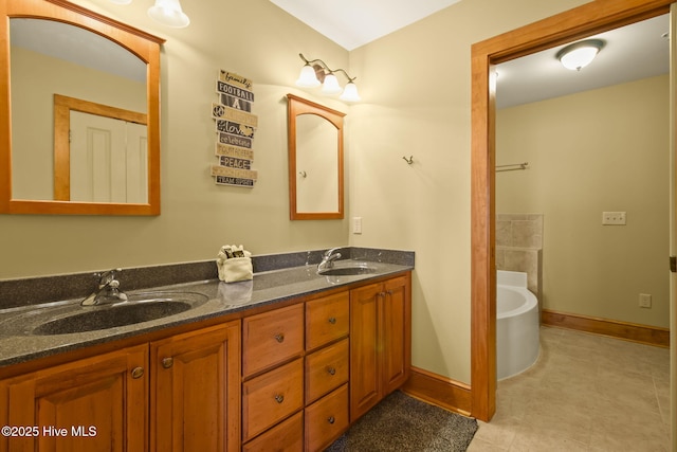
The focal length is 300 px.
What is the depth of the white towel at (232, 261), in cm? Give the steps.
Edge pixels: (234, 244), (234, 282)
Actual span ≈ 19.8 cm
Apparent span = 282 - 244 = 38 px
Distance = focal length × actual span / apparent span = 300 × 19.8 / 38 = 156.3 cm
